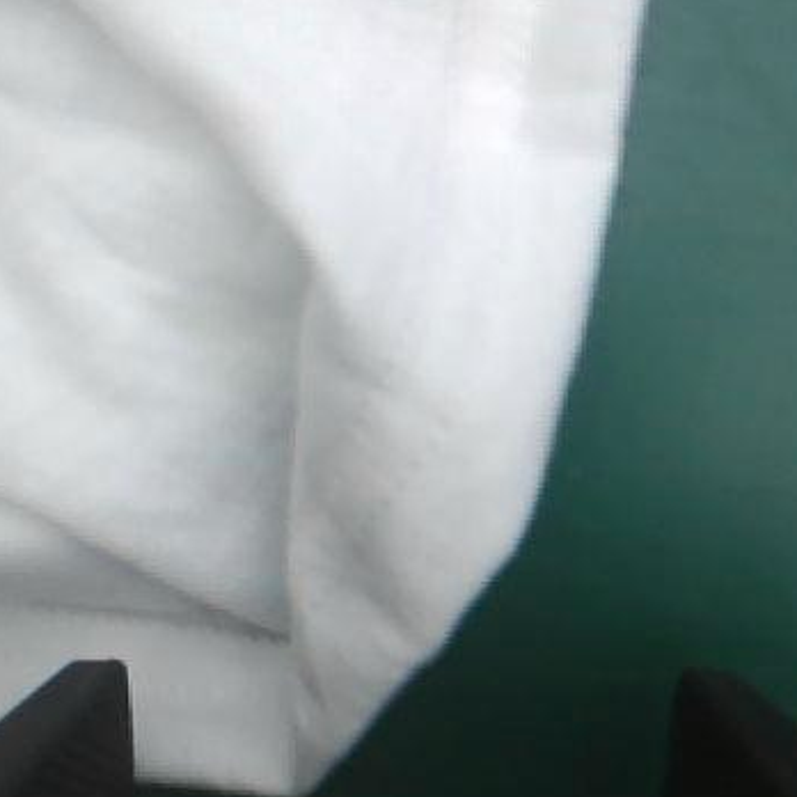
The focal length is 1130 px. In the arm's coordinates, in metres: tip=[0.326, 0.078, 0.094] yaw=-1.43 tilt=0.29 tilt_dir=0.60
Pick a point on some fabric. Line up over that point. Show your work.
Fabric: at (122, 296)
Going straight down, the gripper lands at: (414, 702)
Error right in the image ~ -0.034 m
Error up in the image ~ 0.048 m
Image right, in the arm's axes = (cos(yaw), sin(yaw)) = (cos(-1.43), sin(-1.43)) = (0.140, -0.990)
Image up, in the arm's axes = (-sin(yaw), cos(yaw)) = (0.990, 0.140)
Move = error right * image right + error up * image up = -0.034 * (0.140, -0.990) + 0.048 * (0.990, 0.140) = (0.043, 0.040) m
Goal = tip + move = (0.326, 0.078) + (0.043, 0.040) = (0.369, 0.118) m
Distance to move = sqrt(0.043**2 + 0.040**2) = 0.059 m
Already lined up (within 0.02 m)? 0.059 >= 0.02, so no
